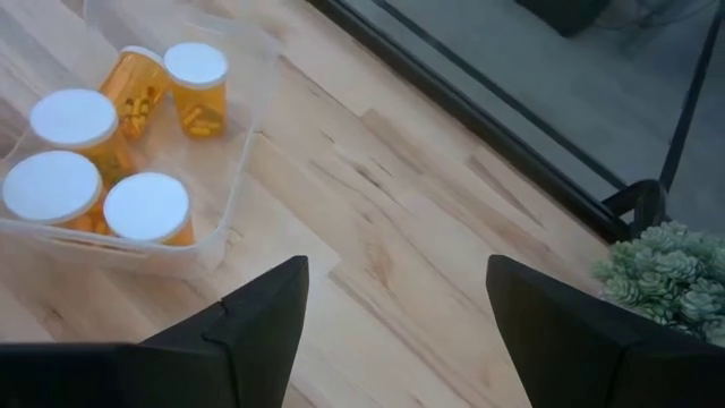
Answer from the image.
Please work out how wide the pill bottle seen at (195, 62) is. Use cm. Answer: Roughly 4.3 centimeters.
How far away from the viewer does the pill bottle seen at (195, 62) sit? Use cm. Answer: Looks like 27.7 centimeters.
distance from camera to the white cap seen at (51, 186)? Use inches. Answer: The white cap seen at (51, 186) sits about 8.1 inches away.
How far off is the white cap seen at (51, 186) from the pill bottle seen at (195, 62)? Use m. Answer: My estimate is 0.130 meters.
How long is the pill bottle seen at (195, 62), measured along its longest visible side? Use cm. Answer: Estimated 7.7 centimeters.
